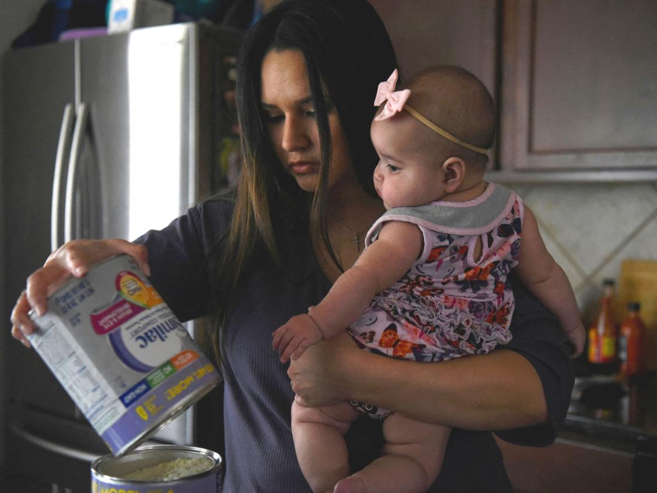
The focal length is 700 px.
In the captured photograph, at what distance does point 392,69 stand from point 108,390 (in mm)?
738

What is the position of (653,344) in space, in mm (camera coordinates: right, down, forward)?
(1021, 308, 2219)

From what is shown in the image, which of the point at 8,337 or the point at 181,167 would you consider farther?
the point at 8,337

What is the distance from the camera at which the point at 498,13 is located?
2.04 metres

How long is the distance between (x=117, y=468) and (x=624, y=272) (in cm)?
197

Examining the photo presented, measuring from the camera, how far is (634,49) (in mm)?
1825

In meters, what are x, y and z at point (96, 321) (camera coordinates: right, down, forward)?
(-0.21, 0.07, 0.65)

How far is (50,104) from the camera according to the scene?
2.46 metres

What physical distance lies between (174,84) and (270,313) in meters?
1.30

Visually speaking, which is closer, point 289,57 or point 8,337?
point 289,57

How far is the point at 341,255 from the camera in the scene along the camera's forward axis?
3.74 ft

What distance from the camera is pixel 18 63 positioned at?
8.51 ft

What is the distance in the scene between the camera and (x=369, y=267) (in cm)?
83

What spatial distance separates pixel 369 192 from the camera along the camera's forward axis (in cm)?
119

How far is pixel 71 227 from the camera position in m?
2.31

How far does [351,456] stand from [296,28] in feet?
2.09

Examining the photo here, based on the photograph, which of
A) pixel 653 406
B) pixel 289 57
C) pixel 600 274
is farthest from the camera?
pixel 600 274

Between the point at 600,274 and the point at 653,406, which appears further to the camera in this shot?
the point at 600,274

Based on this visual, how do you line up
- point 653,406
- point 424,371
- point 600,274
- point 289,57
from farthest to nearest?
point 600,274 > point 653,406 > point 289,57 > point 424,371

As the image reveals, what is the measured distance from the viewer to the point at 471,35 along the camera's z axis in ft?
6.82

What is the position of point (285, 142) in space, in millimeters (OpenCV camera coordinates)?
(-64, -156, 1047)

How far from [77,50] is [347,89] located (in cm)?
160

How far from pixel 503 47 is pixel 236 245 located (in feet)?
4.22
